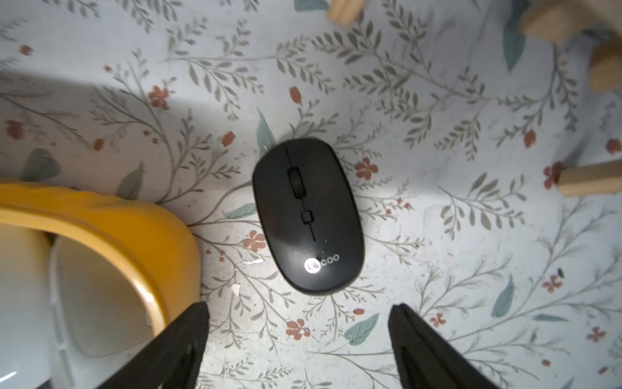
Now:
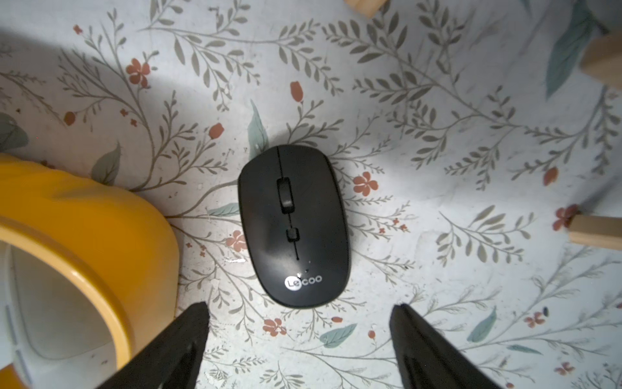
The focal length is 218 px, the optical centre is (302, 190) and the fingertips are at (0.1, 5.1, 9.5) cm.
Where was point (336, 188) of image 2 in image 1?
[341, 171]
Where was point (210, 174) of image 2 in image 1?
[224, 179]
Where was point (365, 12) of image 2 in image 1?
[345, 23]
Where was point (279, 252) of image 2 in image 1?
[296, 236]
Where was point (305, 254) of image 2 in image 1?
[321, 234]
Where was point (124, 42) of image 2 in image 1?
[146, 74]
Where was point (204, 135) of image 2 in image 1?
[218, 143]
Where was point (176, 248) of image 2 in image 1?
[197, 256]
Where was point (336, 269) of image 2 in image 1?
[351, 245]
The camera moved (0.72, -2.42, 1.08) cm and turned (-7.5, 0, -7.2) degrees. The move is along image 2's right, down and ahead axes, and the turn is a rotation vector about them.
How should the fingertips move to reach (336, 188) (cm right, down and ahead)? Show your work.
Same point in image 1: (341, 171)
Lens distortion: small
With the camera's turn undone = (341, 171) rotated by (7.5, 0, 7.2) degrees = (346, 147)
Disparity in y = 147 - 188 = -41 px
Pixels from centre = 147 - 190 = -43 px
Depth = (focal length * move down - pixels from centre * move ahead) / disparity = (218 * (-2.42) - (-43) * 1.08) / (-41) = (-527.56 - (-46.44)) / (-41) = -481.12 / (-41) = 11.7 cm
Right of the camera = (x - centre x) * depth / focal length = (336 - 302) * 11.7 / 218 = 1.8 cm
Down from the camera = (y - centre y) * depth / focal length = (188 - 190) * 11.7 / 218 = -0.1 cm
From the fingertips = (right, down, depth) - fingertips = (1.8, -0.1, 11.7) - (0.1, 5.1, 9.5) = (1.7, -5.2, 2.2) cm
Between the fingers? no
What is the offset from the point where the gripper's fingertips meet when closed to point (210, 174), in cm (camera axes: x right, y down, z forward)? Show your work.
Same point in image 1: (224, 179)
Lens distortion: small
With the camera's turn undone = (224, 179) rotated by (7.5, 0, 7.2) degrees = (226, 140)
Disparity in y = 140 - 174 = -34 px
Pixels from centre = 140 - 190 = -50 px
Depth = (focal length * move down - pixels from centre * move ahead) / disparity = (218 * (-2.42) - (-50) * 1.08) / (-34) = (-527.56 - (-54)) / (-34) = -473.56 / (-34) = 13.9 cm
Right of the camera = (x - centre x) * depth / focal length = (210 - 302) * 13.9 / 218 = -5.9 cm
Down from the camera = (y - centre y) * depth / focal length = (174 - 190) * 13.9 / 218 = -1.0 cm
From the fingertips = (right, down, depth) - fingertips = (-5.9, -1.0, 13.9) - (0.1, 5.1, 9.5) = (-6.0, -6.1, 4.4) cm
Between the fingers? no
